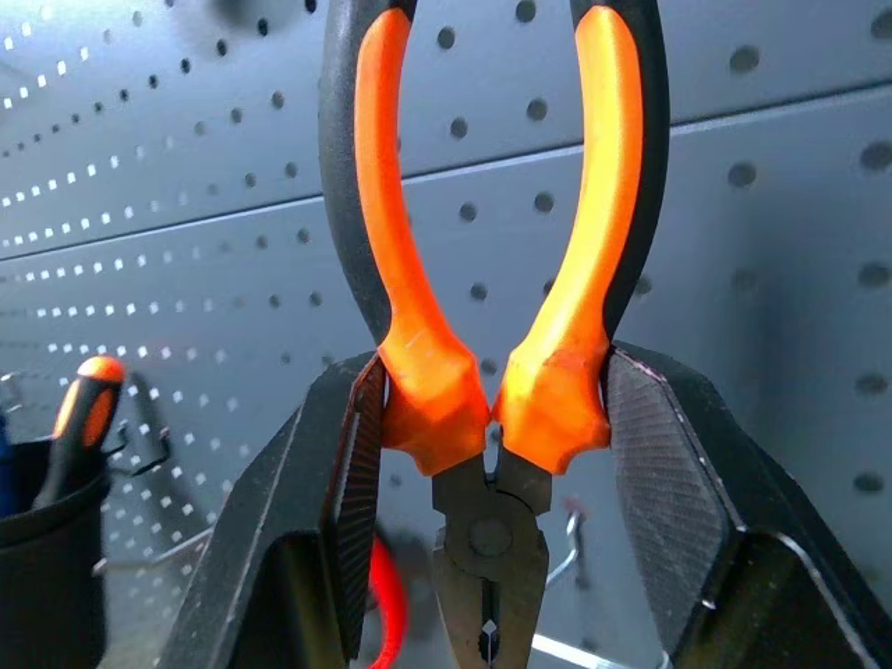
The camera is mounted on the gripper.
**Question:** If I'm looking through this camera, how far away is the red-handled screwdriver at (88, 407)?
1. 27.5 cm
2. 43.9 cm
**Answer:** 1. 27.5 cm

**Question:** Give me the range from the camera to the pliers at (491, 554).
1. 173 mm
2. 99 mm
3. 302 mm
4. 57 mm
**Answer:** 2. 99 mm

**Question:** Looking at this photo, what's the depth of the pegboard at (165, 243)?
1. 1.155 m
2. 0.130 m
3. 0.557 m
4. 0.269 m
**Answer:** 4. 0.269 m

